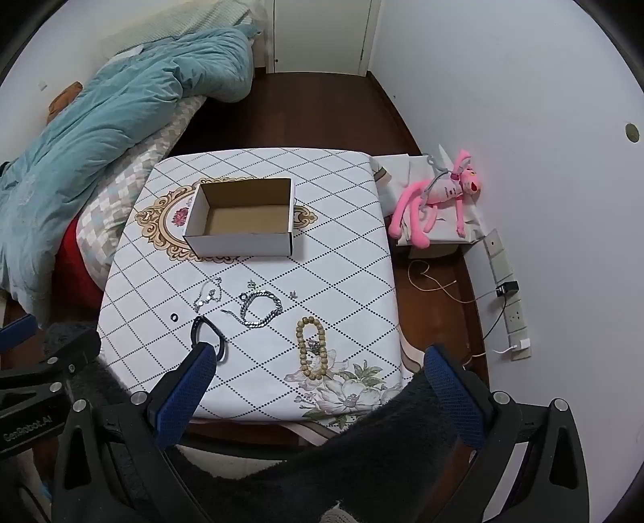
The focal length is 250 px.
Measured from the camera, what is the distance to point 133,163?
48.8 cm

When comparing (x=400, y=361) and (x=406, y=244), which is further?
(x=406, y=244)

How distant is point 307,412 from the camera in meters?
0.323

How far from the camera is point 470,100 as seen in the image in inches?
25.30

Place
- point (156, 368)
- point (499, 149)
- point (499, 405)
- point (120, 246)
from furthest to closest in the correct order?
point (499, 149)
point (120, 246)
point (156, 368)
point (499, 405)

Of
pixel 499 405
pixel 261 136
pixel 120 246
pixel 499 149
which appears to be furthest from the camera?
pixel 261 136

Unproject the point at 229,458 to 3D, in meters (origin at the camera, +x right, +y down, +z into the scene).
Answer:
(-0.143, 0.293, 0.293)

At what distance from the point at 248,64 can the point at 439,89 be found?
1.081m

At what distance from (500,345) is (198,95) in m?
1.481

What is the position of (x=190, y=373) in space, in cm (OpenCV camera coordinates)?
(-5.1, 3.9, 8.1)

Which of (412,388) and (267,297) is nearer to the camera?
(412,388)

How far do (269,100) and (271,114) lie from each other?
0.232 m

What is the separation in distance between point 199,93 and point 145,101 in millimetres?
368

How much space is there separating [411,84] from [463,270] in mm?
1113

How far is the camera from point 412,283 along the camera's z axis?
2.964 feet

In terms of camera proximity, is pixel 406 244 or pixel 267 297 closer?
pixel 267 297

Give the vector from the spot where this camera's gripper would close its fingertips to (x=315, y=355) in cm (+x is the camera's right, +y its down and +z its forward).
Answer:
(-0.9, 8.7, 23.1)

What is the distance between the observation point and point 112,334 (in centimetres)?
33.2

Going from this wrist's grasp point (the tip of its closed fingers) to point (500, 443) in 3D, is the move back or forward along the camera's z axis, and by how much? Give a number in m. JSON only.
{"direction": "back", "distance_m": 0.088}

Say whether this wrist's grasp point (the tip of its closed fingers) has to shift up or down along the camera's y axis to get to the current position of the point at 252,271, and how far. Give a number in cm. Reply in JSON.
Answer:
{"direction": "up", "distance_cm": 4.0}

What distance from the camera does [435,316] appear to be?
0.853 metres

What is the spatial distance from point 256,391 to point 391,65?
6.574 ft

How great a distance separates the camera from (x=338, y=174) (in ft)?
1.708

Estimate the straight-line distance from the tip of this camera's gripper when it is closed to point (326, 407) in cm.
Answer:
25.4

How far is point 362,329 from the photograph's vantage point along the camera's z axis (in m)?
0.382

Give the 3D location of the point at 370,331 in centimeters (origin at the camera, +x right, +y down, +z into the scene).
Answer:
(7.9, 9.1, 38.1)

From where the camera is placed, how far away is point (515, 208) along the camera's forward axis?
0.566m
